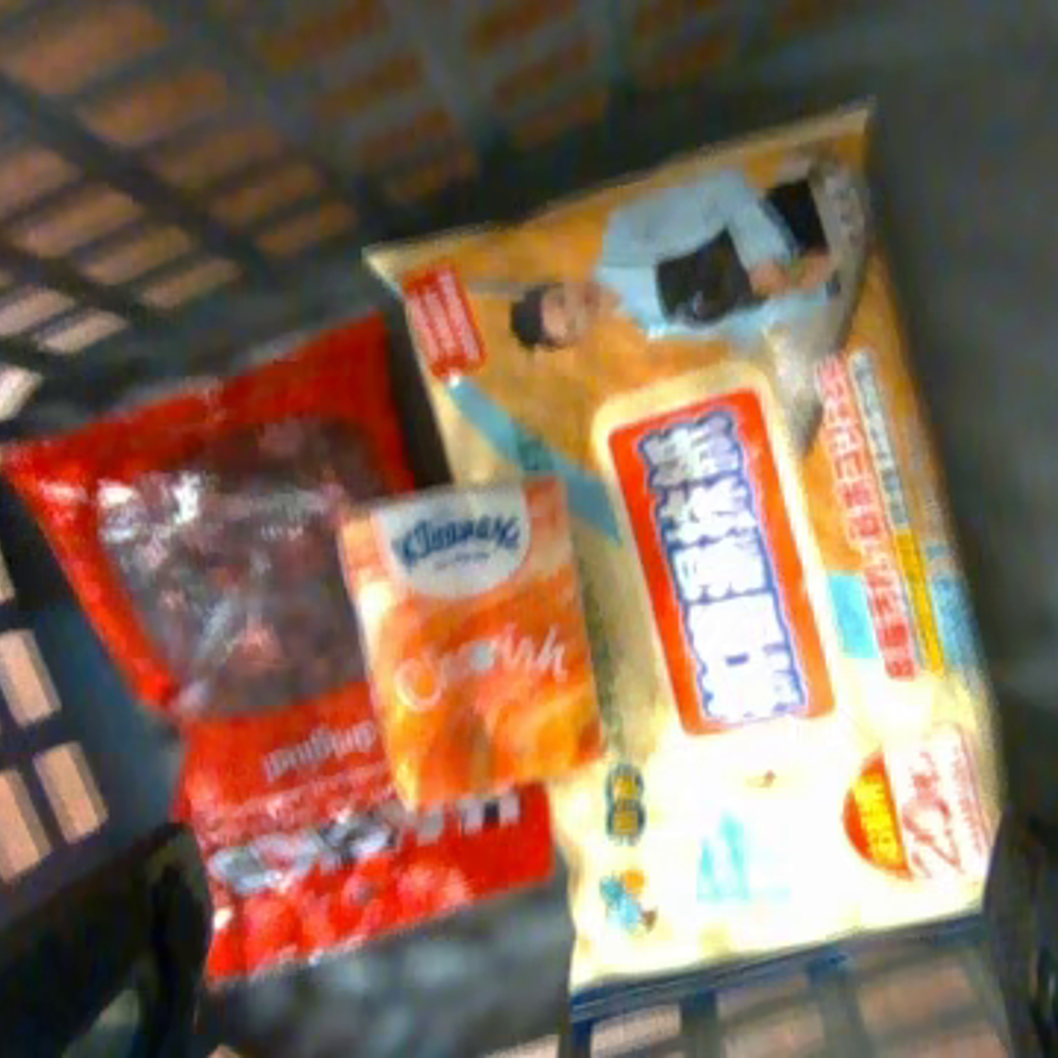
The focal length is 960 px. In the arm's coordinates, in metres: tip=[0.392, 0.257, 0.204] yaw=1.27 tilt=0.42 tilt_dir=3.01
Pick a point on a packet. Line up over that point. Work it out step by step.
Packet: at (656, 339)
Spot straight below the gripper: (649, 630)
Error right in the image ≈ 0.001 m
Error up in the image ≈ 0.078 m
Image right, in the arm's axes = (cos(yaw), sin(yaw)) = (cos(1.27), sin(1.27)) = (0.296, 0.955)
Image up, in the arm's axes = (-sin(yaw), cos(yaw)) = (-0.955, 0.296)
Move = error right × image right + error up × image up = 0.001 × (0.296, 0.955) + 0.078 × (-0.955, 0.296) = (-0.074, 0.024) m
Target = tip + move = (0.392, 0.257) + (-0.074, 0.024) = (0.318, 0.281) m
Length of the move = √((-0.074)² + 0.024²) = 0.078 m
Already lined up (within 0.02 m)? 0.078 ≥ 0.02, so no
